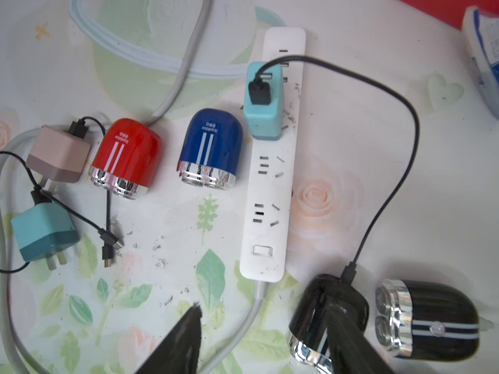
### what sideways move puts the gripper in line with the red shaver? In mm, please. Roughly is fine. Return JSON. Use signs: + is left.
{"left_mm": 136}

### Determine, in the wrist camera frame, whether the TCP must shift up or down to point straight at the red shaver. Return JSON.
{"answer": "up"}

### Align with the teal charger at 45,232: left or right? Return JSON.
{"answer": "left"}

### how far do the fingers have to go forward to get to the red shaver
In mm, please. Roughly is fine. Return JSON.
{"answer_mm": 124}

### Is the teal charger at 45,232 beyond where the jaws end up after a 220 mm advance along their pointing direction? Return JSON.
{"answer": false}

